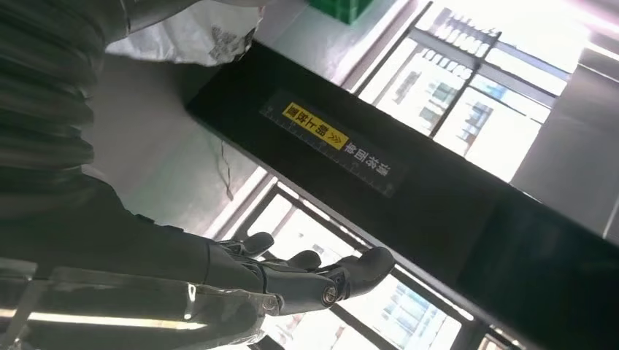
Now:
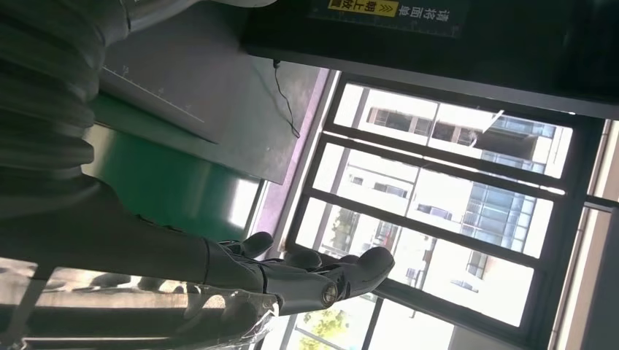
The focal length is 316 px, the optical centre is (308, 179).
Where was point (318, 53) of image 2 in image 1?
[258, 155]
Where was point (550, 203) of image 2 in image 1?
[458, 324]
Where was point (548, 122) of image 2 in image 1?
hidden
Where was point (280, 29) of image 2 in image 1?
[230, 113]
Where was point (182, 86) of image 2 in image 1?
[91, 139]
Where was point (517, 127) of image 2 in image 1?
hidden
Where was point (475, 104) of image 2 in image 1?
hidden
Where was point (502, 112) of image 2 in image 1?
hidden
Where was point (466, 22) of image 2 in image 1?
[400, 184]
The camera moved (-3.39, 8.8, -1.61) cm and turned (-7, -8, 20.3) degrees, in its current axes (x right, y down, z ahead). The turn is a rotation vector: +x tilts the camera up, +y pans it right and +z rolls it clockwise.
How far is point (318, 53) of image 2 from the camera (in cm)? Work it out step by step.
In image 1: (258, 155)
Lens distortion: small
Corrected for the turn = (258, 155) rotated by (7, 8, -20.3) degrees = (289, 128)
Disparity in y = 128 - 53 = 75 px
Pixels from centre = 128 - 179 = -51 px
Depth = (focal length * move down - pixels from centre * move ahead) / disparity = (316 * 8.8 - (-51) * (-1.61)) / 75 = (2780.8 - 82.11) / 75 = 2698.69 / 75 = 36.0 cm
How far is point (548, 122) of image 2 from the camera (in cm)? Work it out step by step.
In image 1: hidden, so can't triangulate
Estimated depth: about 150.2 cm
